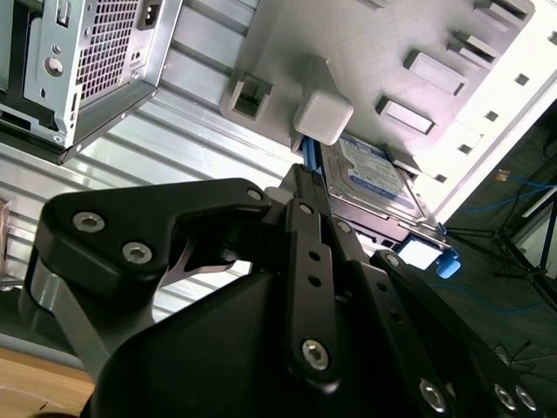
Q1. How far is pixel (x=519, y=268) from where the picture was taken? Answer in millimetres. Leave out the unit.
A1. 1105

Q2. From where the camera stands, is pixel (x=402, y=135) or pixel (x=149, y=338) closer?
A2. pixel (x=149, y=338)

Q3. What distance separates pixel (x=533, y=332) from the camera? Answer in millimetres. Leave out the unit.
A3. 1675

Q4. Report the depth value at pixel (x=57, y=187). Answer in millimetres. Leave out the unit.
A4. 410

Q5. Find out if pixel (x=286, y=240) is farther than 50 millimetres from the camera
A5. yes

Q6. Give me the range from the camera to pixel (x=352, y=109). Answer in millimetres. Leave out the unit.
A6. 205

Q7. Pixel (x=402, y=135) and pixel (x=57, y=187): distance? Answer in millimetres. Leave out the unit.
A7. 399

